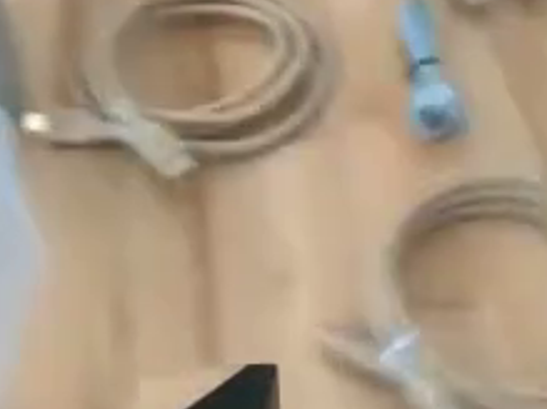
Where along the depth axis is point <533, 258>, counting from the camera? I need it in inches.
15.4 in from the camera.
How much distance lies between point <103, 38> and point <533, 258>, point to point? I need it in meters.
Just about 0.299 m.
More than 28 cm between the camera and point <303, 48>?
Yes
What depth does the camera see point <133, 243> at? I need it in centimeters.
42.1 cm from the camera.
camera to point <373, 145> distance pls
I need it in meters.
Looks like 0.455 m.
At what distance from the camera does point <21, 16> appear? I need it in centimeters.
It's roughly 55.8 cm from the lens.
